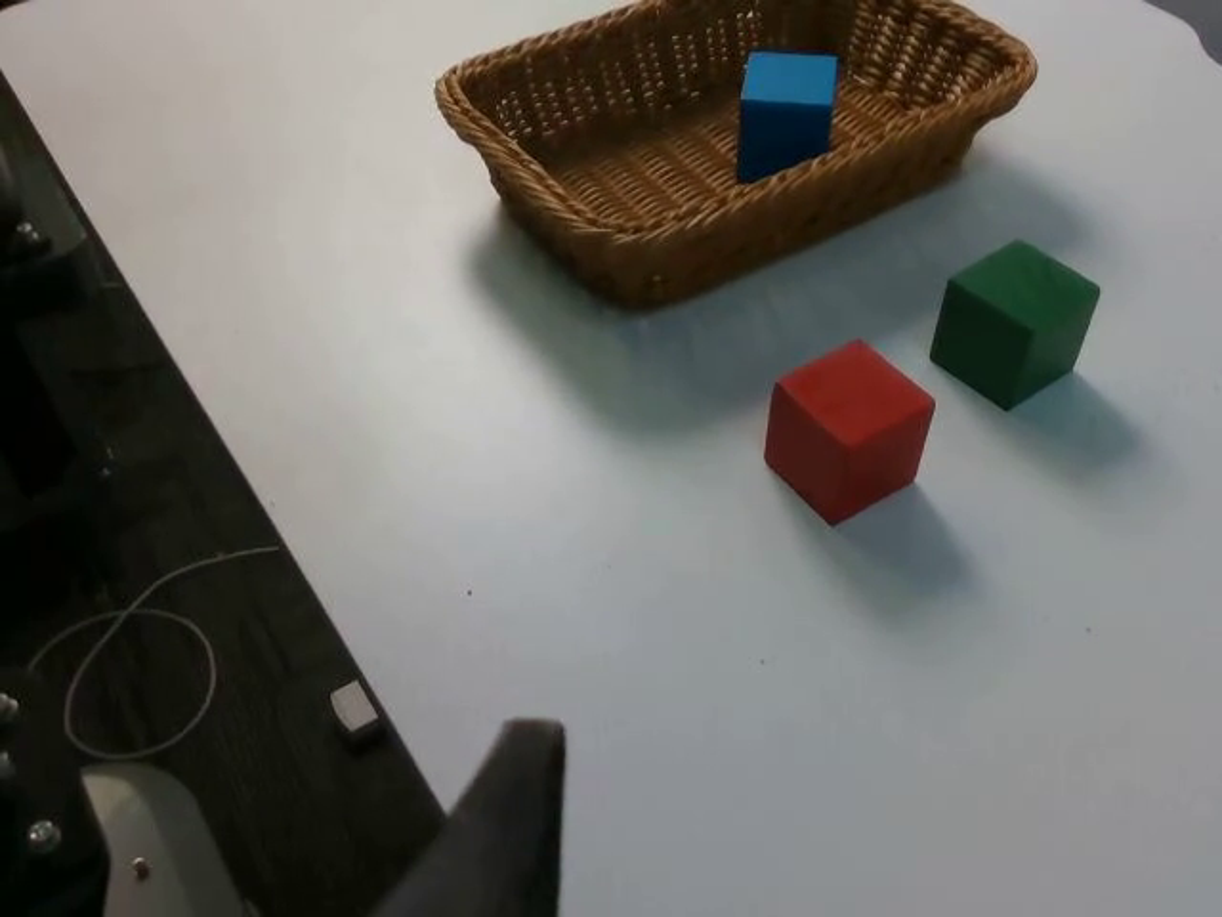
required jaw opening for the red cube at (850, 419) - 73 mm
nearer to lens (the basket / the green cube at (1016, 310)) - The green cube
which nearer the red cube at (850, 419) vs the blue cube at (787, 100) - The red cube
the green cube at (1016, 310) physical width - 75 mm
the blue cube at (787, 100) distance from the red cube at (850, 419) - 229 mm
